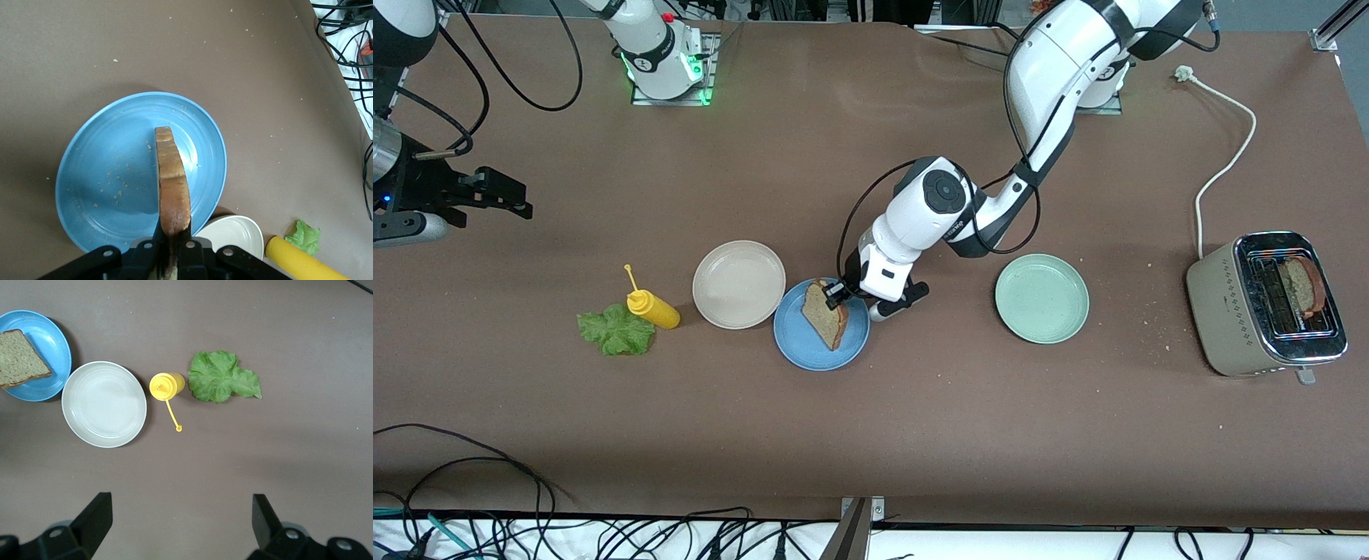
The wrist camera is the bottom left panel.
Up/down to aim the jaws at the ruffled green lettuce leaf at [223, 376] (camera frame):
up
gripper advance to level with the ruffled green lettuce leaf at [223, 376] (centimetres):
36.8
left/right shift for the ruffled green lettuce leaf at [223, 376] (centimetres):
6.4 to the right
